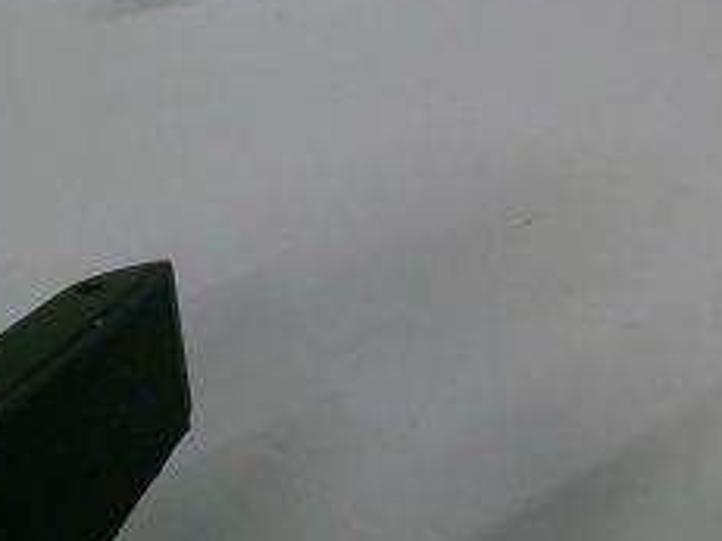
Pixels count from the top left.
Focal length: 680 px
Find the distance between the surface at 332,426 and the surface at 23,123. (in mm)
89 mm

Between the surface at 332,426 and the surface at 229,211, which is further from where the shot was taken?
the surface at 229,211

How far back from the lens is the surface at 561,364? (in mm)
126 mm

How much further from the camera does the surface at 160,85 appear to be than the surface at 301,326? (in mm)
27 mm

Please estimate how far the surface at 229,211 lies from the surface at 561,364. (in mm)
72 mm

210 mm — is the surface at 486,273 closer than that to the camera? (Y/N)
Y

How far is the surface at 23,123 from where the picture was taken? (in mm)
148 mm

